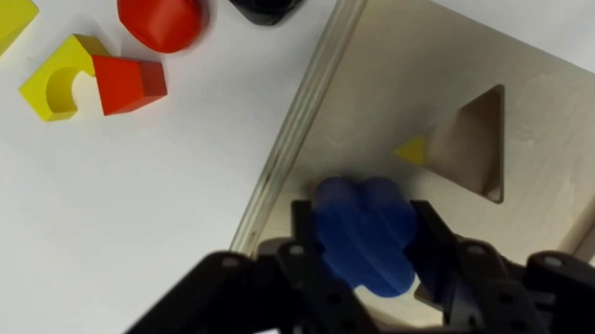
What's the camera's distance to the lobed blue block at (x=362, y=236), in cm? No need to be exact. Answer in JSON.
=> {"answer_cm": 16}
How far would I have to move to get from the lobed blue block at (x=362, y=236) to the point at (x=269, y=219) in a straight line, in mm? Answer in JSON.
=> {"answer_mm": 54}
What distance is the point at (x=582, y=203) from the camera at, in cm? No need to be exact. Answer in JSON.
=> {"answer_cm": 18}
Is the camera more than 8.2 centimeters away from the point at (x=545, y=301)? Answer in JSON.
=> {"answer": true}
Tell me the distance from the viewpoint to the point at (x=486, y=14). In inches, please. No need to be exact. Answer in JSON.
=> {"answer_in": 12}
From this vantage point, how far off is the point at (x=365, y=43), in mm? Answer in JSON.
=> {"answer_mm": 180}
